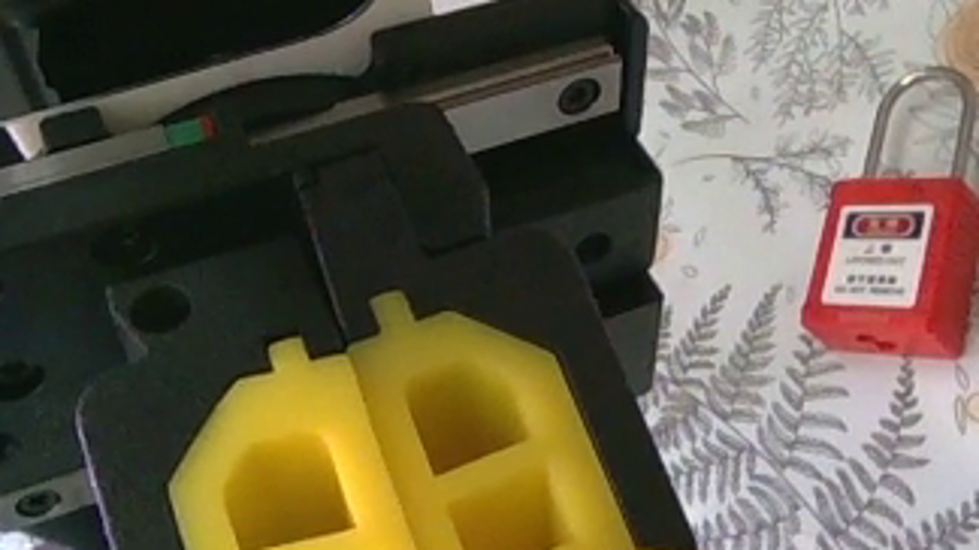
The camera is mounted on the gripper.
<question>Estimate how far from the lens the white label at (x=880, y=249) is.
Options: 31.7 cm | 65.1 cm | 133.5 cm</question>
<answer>31.7 cm</answer>
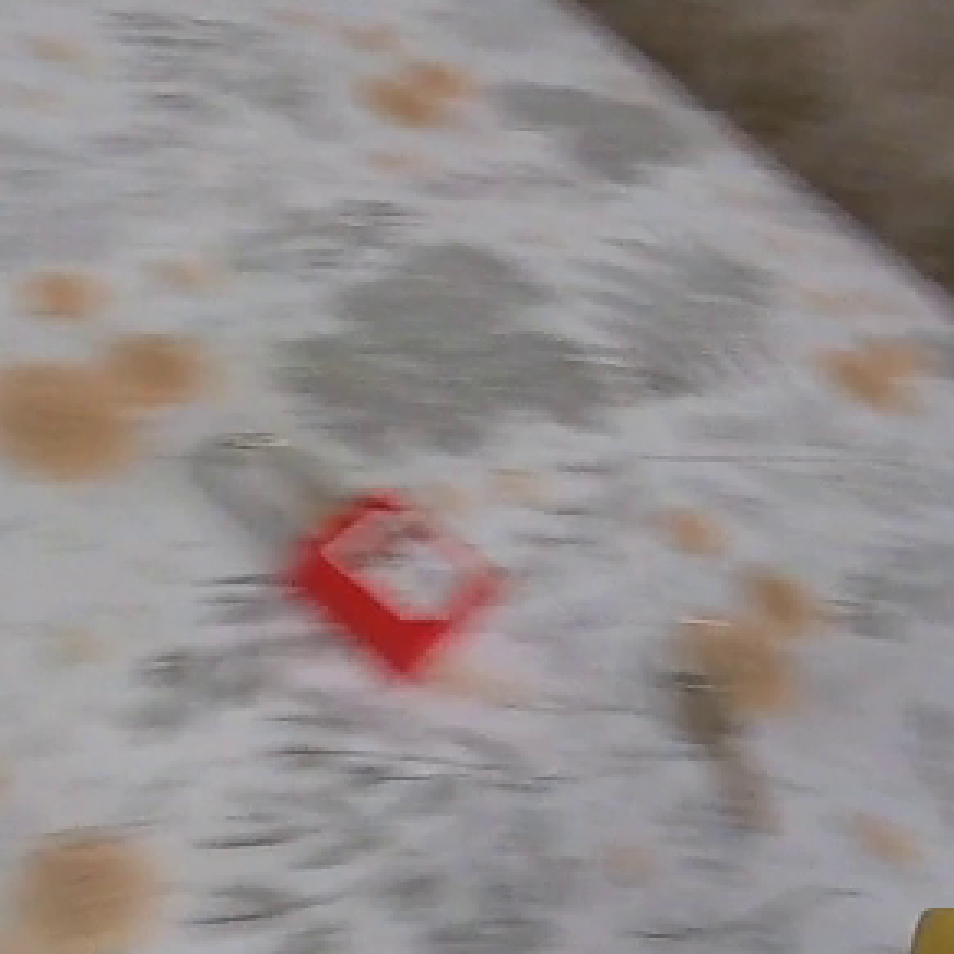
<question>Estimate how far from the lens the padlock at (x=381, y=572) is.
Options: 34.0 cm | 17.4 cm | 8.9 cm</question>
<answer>34.0 cm</answer>
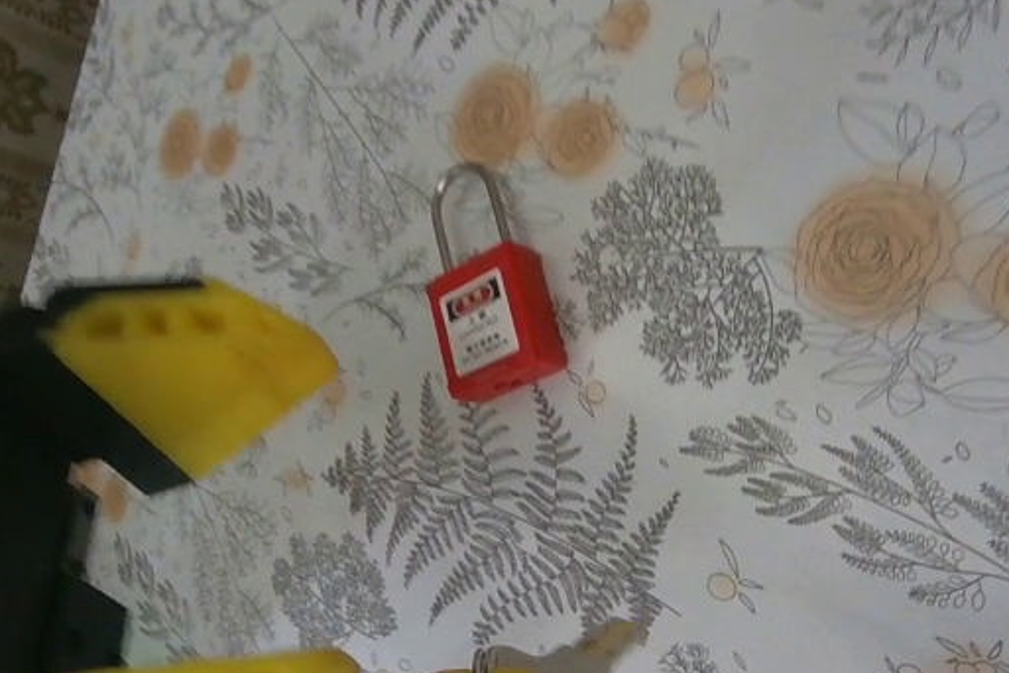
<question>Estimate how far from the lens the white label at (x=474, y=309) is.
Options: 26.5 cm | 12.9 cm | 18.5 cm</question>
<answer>26.5 cm</answer>
